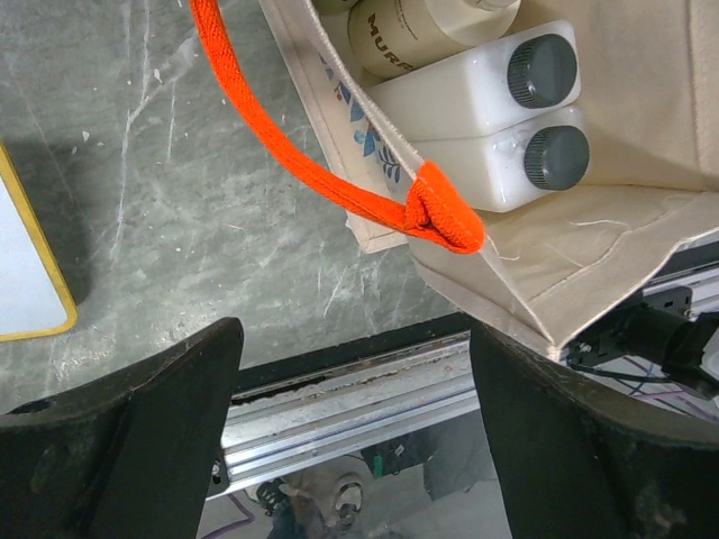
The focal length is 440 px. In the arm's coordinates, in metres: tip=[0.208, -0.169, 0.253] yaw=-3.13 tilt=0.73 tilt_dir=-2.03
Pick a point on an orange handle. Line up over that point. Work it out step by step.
Orange handle: pixel (318, 179)
Where the gripper would land: (256, 234)
Offset right in the picture ≈ 0.012 m
Offset up in the picture ≈ 0.048 m
Picture right, in the arm's axes = (cos(yaw), sin(yaw)) = (cos(-3.13), sin(-3.13)) = (-1.000, -0.012)
Picture up, in the arm's axes = (-sin(yaw), cos(yaw)) = (0.012, -1.000)
Move = offset right × picture right + offset up × picture up = 0.012 × (-1.000, -0.012) + 0.048 × (0.012, -1.000) = (-0.011, -0.048) m
Goal = tip + move = (0.208, -0.169) + (-0.011, -0.048) = (0.197, -0.217) m
Length of the move = √((-0.011)² + (-0.048)²) = 0.049 m
Lined up already (within 0.02 m)? 0.049 ≥ 0.02, so no
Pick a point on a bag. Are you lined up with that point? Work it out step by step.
Bag: pixel (585, 240)
Where the gripper would land: (256, 234)
Offset right in the picture ≈ 0.154 m
Offset up in the picture ≈ 0.013 m
Picture right, in the arm's axes = (cos(yaw), sin(yaw)) = (cos(-3.13), sin(-3.13)) = (-1.000, -0.012)
Picture up, in the arm's axes = (-sin(yaw), cos(yaw)) = (0.012, -1.000)
Move = offset right × picture right + offset up × picture up = 0.154 × (-1.000, -0.012) + 0.013 × (0.012, -1.000) = (-0.154, -0.015) m
Goal = tip + move = (0.208, -0.169) + (-0.154, -0.015) = (0.054, -0.184) m
Length of the move = √((-0.154)² + (-0.015)²) = 0.155 m
Lined up (within 0.02 m)? 0.155 ≥ 0.02, so no
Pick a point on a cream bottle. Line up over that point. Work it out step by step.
Cream bottle: pixel (410, 27)
Where the gripper would land: (256, 234)
Offset right in the picture ≈ 0.086 m
Offset up in the picture ≈ 0.138 m
Picture right, in the arm's axes = (cos(yaw), sin(yaw)) = (cos(-3.13), sin(-3.13)) = (-1.000, -0.012)
Picture up, in the arm's axes = (-sin(yaw), cos(yaw)) = (0.012, -1.000)
Move = offset right × picture right + offset up × picture up = 0.086 × (-1.000, -0.012) + 0.138 × (0.012, -1.000) = (-0.084, -0.139) m
Goal = tip + move = (0.208, -0.169) + (-0.084, -0.139) = (0.124, -0.308) m
Length of the move = √((-0.084)² + (-0.139)²) = 0.162 m
Lined up already (within 0.02 m)? 0.162 ≥ 0.02, so no
